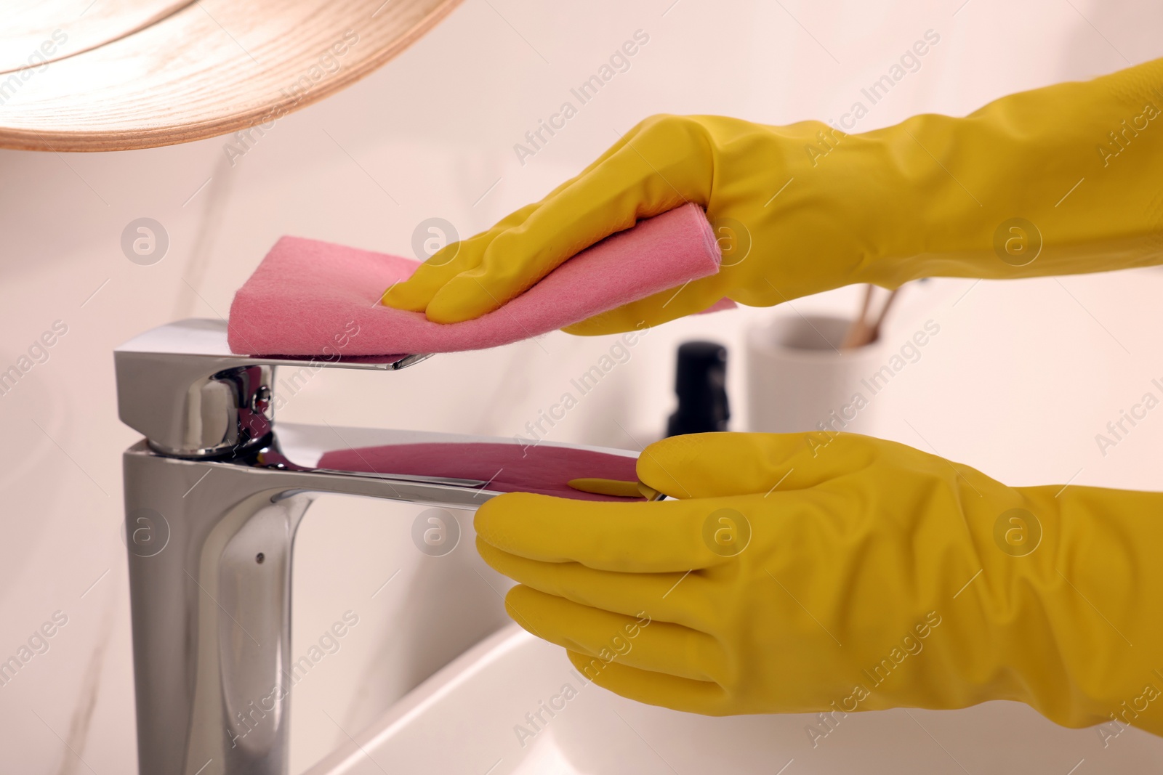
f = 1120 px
Whats the length of the faucet lever handle
107 mm
What's the actual width across the faucet lever handle?
47 mm
